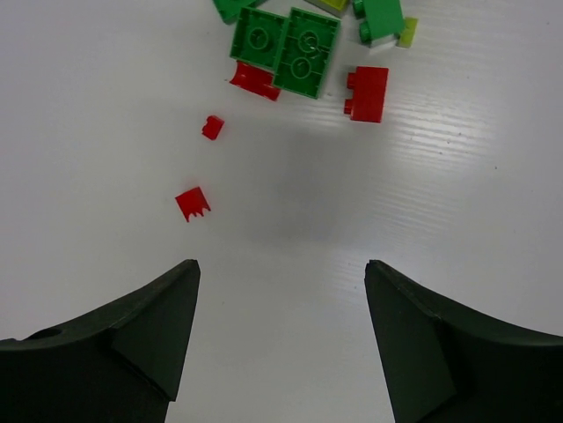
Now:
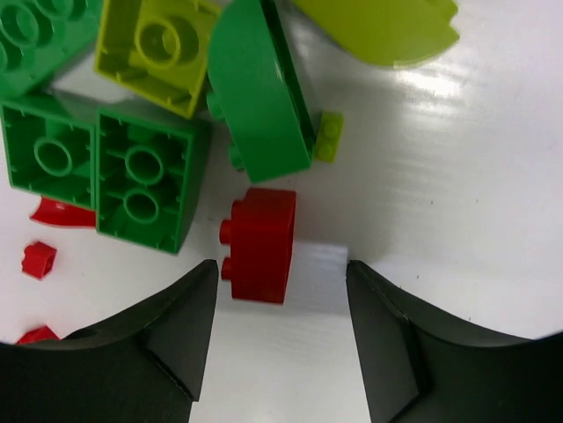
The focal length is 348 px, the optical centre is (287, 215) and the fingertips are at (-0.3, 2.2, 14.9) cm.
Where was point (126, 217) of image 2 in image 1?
[290, 75]
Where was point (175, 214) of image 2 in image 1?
[320, 74]
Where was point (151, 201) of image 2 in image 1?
[307, 64]
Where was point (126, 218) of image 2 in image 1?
[290, 76]
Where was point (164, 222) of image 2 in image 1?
[312, 77]
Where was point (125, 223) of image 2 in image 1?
[289, 80]
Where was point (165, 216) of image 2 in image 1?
[314, 74]
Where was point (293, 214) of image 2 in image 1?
[386, 80]
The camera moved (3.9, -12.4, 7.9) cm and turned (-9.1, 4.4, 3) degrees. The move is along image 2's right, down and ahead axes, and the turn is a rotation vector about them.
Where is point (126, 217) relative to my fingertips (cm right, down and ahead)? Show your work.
In image 1: (290, 75)
Lens distortion: small
Without the rotation = (290, 75) rotated by (9.1, -4.4, -3) degrees = (253, 6)
Disparity in y = 6 - 217 = -211 px
Pixels from centre = 6 - 215 = -209 px
Depth = (focal length * move down - pixels from centre * move ahead) / disparity = (348 * (-12.4) - (-209) * 7.9) / (-211) = (-4315.2 - (-1651.1)) / (-211) = -2664.1 / (-211) = 12.6 cm
Right of the camera = (x - centre x) * depth / focal length = (126 - 287) * 12.6 / 348 = -5.8 cm
Down from the camera = (y - centre y) * depth / focal length = (217 - 215) * 12.6 / 348 = 0.1 cm
Offset = (right, down, depth) - fingertips = (-5.8, 0.1, 12.6) - (-0.3, 2.2, 14.9) = (-5.5, -2.1, -2.3) cm
If I closed now, would that point be between the fingertips? no
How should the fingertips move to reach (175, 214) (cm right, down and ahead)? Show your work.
In image 1: (320, 74)
Lens distortion: small
Without the rotation = (320, 74) rotated by (9.1, -4.4, -3) degrees = (285, 4)
Disparity in y = 4 - 214 = -210 px
Pixels from centre = 4 - 215 = -211 px
Depth = (focal length * move down - pixels from centre * move ahead) / disparity = (348 * (-12.4) - (-211) * 7.9) / (-210) = (-4315.2 - (-1666.9)) / (-210) = -2648.3 / (-210) = 12.6 cm
Right of the camera = (x - centre x) * depth / focal length = (175 - 287) * 12.6 / 348 = -4.1 cm
Down from the camera = (y - centre y) * depth / focal length = (214 - 215) * 12.6 / 348 = 0.0 cm
Offset = (right, down, depth) - fingertips = (-4.1, 0.0, 12.6) - (-0.3, 2.2, 14.9) = (-3.8, -2.2, -2.3) cm
If I closed now, would that point be between the fingertips? no
